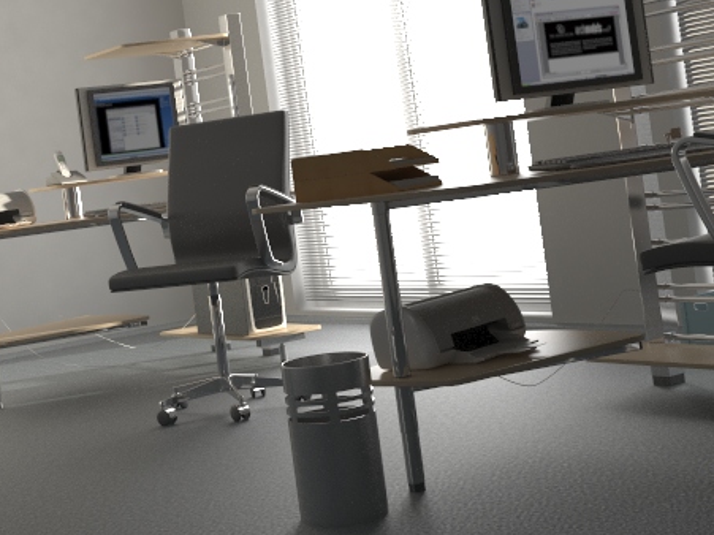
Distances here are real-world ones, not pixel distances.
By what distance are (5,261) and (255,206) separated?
3273mm

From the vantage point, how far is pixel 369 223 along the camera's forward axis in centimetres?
740

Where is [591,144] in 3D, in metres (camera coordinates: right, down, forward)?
(0.95, -0.50, 5.79)

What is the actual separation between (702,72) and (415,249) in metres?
1.96

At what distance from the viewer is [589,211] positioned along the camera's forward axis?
5.85m

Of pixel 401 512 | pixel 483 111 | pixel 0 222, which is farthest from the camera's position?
pixel 483 111

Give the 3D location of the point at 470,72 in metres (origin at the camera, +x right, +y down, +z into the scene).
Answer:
(0.53, -0.92, 6.58)

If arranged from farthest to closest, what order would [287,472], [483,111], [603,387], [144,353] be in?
1. [144,353]
2. [483,111]
3. [603,387]
4. [287,472]

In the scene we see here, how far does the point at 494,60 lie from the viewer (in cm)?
395

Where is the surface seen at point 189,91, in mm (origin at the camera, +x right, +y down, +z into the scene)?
(-807, -849, 6691)

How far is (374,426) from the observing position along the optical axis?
331 cm

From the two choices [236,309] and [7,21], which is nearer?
[236,309]

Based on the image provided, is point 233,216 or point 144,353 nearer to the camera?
point 233,216

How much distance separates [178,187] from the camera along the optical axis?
5246 millimetres

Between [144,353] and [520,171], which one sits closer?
[520,171]

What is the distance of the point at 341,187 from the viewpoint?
11.7 feet

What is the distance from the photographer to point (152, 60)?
8.14m

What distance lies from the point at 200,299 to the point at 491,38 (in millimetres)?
2766

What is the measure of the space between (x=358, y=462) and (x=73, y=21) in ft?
17.1

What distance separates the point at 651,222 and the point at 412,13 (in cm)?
270

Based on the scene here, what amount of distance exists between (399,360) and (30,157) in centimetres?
470

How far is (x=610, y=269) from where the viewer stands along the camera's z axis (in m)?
5.82

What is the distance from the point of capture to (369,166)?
350 centimetres
